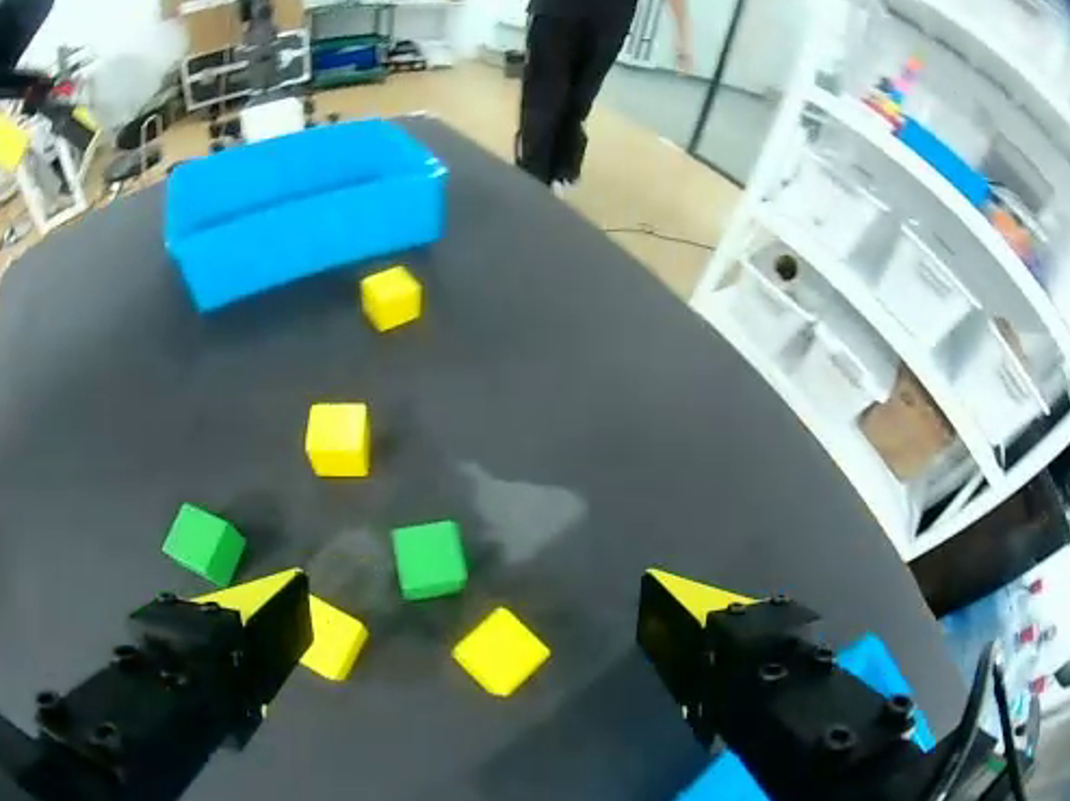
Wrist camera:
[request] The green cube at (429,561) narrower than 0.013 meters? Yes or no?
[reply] No.
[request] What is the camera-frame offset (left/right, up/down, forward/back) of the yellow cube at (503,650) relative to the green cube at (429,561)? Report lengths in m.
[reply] 0.033 right, 0.035 down, 0.020 back
